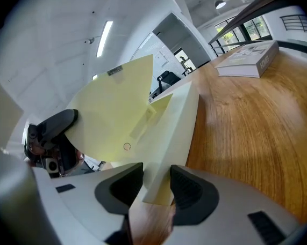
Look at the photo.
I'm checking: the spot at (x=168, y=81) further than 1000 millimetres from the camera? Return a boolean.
True

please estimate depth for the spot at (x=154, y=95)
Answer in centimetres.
The spot at (x=154, y=95) sits about 300.4 centimetres away.

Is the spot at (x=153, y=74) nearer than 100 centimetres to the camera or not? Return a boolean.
False

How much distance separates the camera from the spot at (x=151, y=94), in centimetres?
Close to 256.7 centimetres.

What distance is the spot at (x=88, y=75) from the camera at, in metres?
Roughly 3.038 metres from the viewpoint.

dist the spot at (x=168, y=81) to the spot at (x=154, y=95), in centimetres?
My estimate is 78.4 centimetres.

